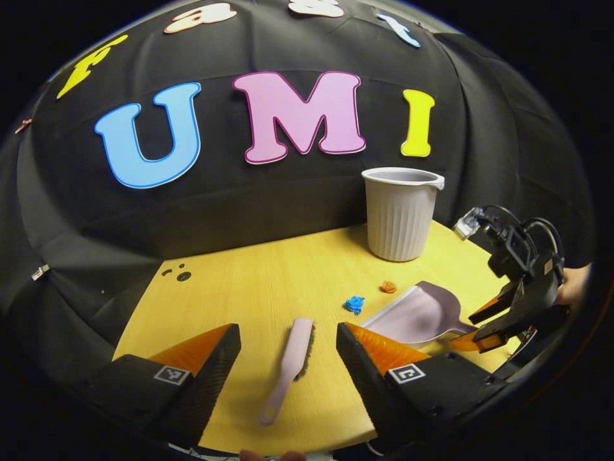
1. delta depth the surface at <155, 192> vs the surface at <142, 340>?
12.8 cm
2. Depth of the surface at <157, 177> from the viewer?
41.2 cm
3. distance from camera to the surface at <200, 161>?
44.1 cm
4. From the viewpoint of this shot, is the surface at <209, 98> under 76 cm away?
yes
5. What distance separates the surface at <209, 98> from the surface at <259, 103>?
13.0 cm
